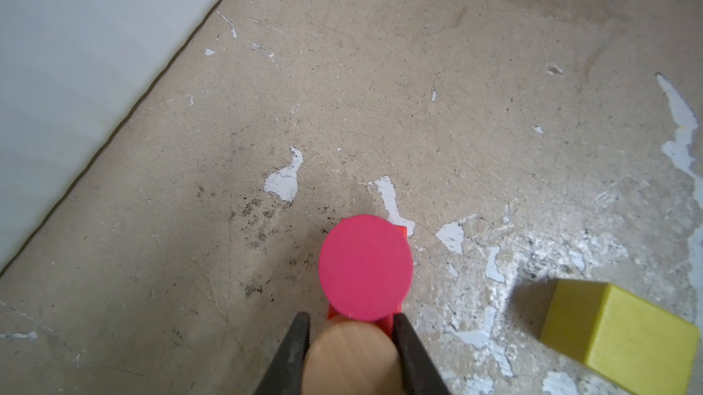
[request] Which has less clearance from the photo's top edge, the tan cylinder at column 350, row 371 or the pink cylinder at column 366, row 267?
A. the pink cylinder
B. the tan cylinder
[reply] A.
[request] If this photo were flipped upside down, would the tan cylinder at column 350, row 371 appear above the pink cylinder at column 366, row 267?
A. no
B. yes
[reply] B.
